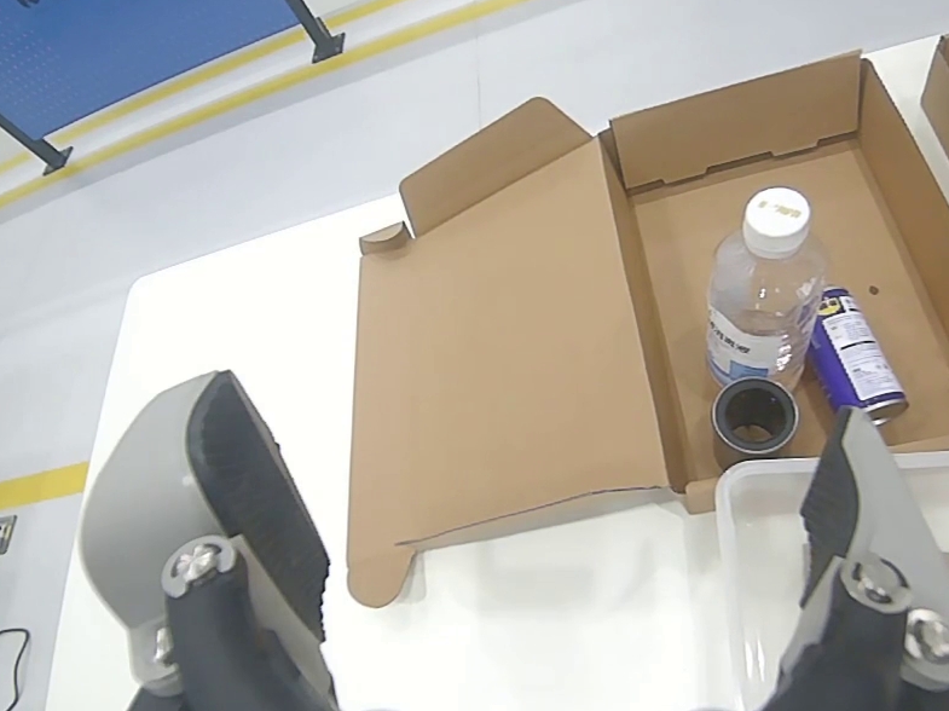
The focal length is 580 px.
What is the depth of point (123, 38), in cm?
222.8
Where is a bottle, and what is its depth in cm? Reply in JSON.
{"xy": [767, 281], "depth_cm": 29.5}
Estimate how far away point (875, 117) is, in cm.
44.8
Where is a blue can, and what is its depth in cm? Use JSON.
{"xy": [852, 369], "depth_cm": 37.1}
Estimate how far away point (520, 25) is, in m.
2.028
